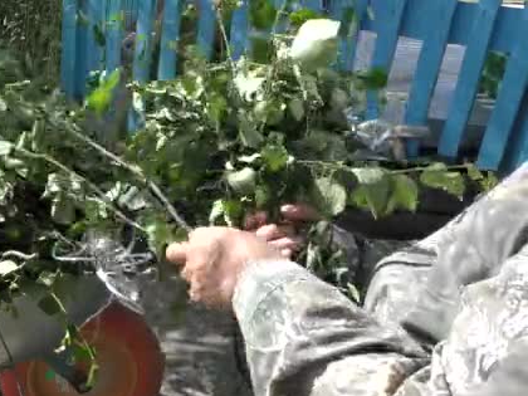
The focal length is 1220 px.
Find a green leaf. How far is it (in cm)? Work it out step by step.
Pixel: (372, 190)
Opposite edges: (367, 167), (377, 218)
Apparent span = sqrt((377 - 367)^2 + (218 - 167)^2) = 52 px
Actual span ≈ 8.7 cm
Depth = focal length * actual span / apparent span = 1220 * 8.7 / 52 = 204.1 cm
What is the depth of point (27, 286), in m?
2.25
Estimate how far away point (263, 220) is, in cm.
214.5
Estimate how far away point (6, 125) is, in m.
2.41
